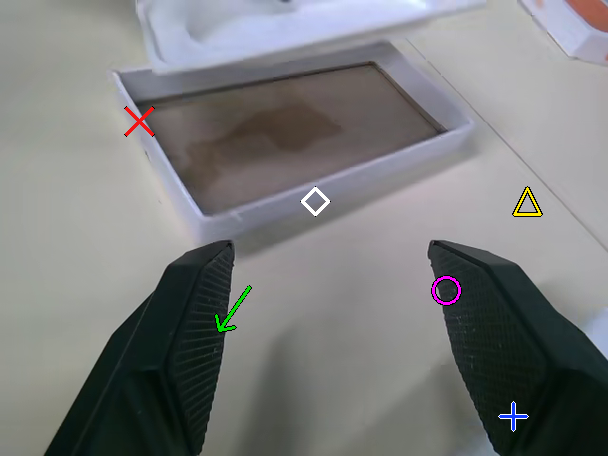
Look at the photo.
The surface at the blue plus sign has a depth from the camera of 2.5 inches.
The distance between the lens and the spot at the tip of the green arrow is 3.2 inches.
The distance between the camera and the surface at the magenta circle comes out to 3.7 inches.
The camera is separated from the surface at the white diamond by 7.1 inches.
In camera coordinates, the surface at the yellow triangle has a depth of 9.1 inches.
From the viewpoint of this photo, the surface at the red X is 6.7 inches away.
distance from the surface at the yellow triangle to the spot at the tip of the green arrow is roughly 8.7 inches
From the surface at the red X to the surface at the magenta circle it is 5.9 inches.
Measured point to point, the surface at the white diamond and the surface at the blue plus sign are 5.1 inches apart.
